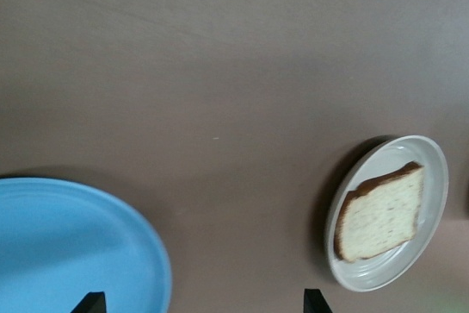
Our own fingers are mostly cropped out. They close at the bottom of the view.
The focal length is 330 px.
**Question:** How far does the bright blue plate located at (37,243) sit from the gripper fingertips?
**Answer:** 15 centimeters.

**Question:** How far does the slice sit from the gripper fingertips?
**Answer:** 29 centimeters.

